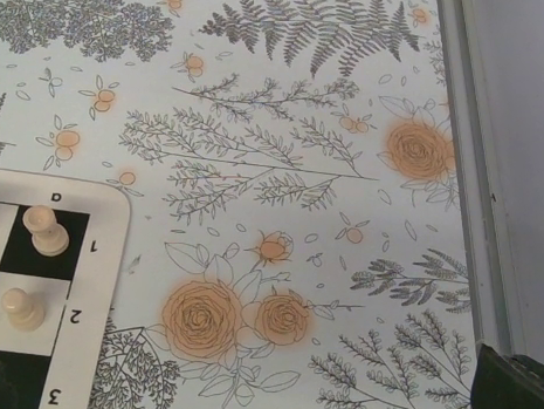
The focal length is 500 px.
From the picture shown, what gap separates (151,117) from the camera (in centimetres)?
29.8

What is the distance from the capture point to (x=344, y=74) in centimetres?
34.2

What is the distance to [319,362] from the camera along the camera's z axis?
252 millimetres

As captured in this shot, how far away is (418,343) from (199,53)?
8.67 inches

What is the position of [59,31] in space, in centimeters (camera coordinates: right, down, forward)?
(-13.7, -11.1, 31.5)

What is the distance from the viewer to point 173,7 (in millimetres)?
342

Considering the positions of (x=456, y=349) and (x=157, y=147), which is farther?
(x=157, y=147)

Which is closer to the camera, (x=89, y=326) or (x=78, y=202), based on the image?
(x=89, y=326)

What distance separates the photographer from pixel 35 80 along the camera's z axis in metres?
0.295

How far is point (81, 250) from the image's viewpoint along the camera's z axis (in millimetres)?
253

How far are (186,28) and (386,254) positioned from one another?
7.72 inches

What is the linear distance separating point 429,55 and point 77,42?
242 millimetres

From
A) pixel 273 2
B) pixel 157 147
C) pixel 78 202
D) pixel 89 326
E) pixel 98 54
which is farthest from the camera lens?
pixel 273 2

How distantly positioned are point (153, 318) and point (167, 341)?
0.045ft

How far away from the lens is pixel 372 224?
293mm

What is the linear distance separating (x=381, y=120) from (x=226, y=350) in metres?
0.178

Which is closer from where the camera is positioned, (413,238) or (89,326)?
(89,326)

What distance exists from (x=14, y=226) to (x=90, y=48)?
12.7cm

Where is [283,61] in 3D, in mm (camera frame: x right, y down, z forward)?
(7, -95, 338)

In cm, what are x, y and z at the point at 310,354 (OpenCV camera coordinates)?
(1.9, 7.5, 25.3)

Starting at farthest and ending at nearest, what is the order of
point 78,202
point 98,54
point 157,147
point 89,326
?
point 98,54 → point 157,147 → point 78,202 → point 89,326

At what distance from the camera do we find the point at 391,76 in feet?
1.145

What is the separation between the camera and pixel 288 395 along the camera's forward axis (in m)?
0.242
